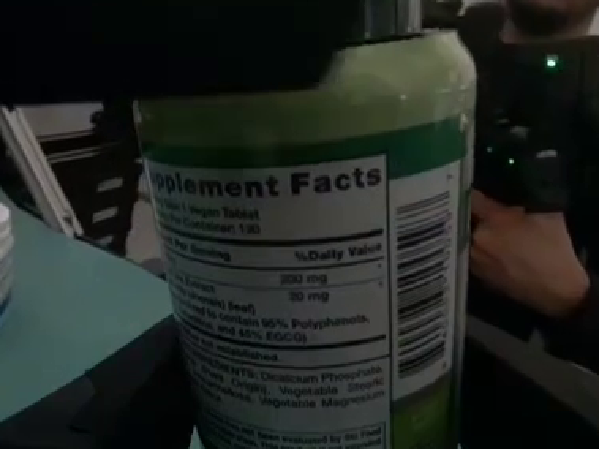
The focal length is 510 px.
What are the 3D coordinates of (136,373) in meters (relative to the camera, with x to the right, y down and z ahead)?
(-0.024, 0.022, 0.073)

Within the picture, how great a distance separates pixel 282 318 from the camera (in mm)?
66

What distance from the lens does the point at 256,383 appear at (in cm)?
7.0

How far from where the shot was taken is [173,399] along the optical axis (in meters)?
0.08

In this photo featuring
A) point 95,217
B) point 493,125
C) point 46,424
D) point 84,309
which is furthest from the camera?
point 95,217

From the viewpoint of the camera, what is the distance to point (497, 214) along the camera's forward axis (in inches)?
20.58

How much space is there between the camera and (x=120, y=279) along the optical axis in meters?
0.42

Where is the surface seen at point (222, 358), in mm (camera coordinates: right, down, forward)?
(-11, 19, 72)

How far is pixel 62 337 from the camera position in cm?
34.0

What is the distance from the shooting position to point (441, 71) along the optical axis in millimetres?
63

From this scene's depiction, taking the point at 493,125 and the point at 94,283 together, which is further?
the point at 493,125

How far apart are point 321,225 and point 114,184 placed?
641mm

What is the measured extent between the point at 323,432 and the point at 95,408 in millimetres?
31

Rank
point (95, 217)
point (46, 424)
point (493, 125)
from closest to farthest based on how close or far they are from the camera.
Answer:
point (46, 424)
point (493, 125)
point (95, 217)

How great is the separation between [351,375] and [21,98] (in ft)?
0.17

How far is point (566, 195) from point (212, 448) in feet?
1.61

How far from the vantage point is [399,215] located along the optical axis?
0.210 feet

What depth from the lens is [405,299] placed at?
0.223ft

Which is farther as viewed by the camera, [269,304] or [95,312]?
[95,312]

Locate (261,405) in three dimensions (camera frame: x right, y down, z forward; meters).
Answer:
(-0.005, 0.026, 0.071)

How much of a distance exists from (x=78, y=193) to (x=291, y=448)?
0.60 meters

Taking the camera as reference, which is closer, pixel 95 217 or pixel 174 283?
pixel 174 283
